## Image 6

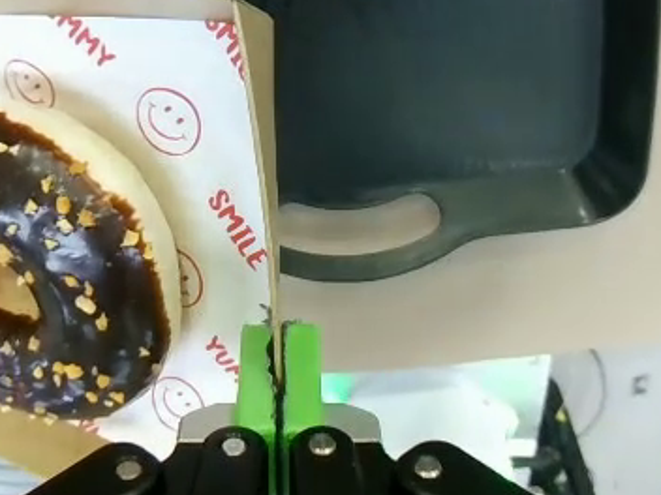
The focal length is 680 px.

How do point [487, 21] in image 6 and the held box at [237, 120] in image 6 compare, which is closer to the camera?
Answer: held box at [237, 120] in image 6
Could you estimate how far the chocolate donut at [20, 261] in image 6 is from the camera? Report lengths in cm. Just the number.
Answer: 13.9
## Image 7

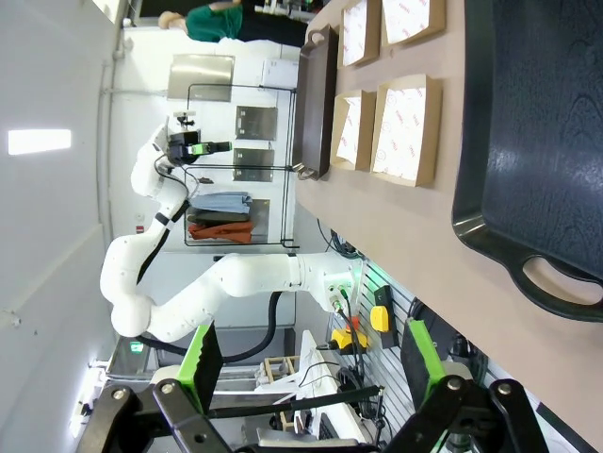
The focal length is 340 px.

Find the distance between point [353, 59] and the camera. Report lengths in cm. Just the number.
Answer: 59.1
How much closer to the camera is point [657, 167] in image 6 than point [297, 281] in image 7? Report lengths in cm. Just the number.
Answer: 63.3
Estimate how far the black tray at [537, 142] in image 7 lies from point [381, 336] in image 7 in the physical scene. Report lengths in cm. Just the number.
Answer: 63.7
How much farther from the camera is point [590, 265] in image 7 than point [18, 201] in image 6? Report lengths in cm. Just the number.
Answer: 6.5
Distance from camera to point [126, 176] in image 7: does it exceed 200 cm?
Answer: Yes
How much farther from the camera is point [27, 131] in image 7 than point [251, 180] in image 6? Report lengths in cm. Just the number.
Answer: 173.5
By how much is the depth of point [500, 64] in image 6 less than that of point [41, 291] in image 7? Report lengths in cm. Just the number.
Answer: 186.7
